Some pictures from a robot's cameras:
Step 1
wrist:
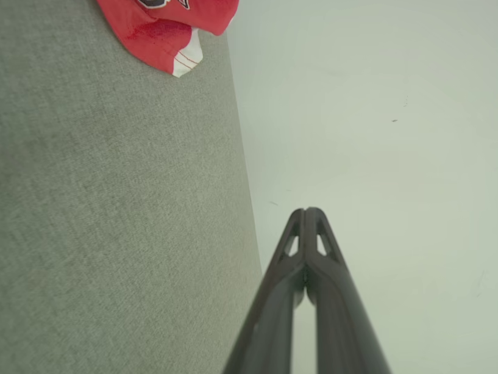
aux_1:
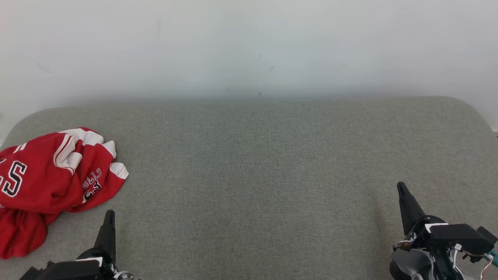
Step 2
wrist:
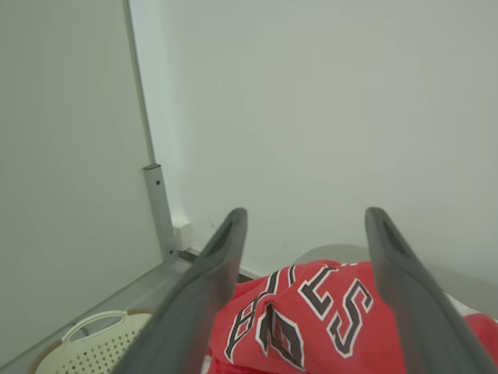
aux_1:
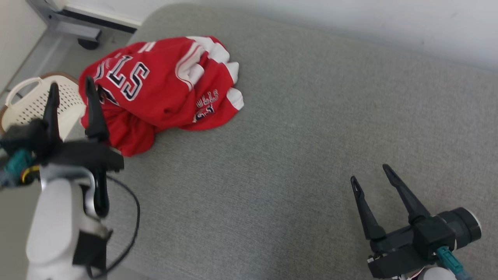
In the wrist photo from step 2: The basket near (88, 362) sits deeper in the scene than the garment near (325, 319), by 0.44 m.
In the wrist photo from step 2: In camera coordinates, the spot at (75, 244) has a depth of 0.73 m.
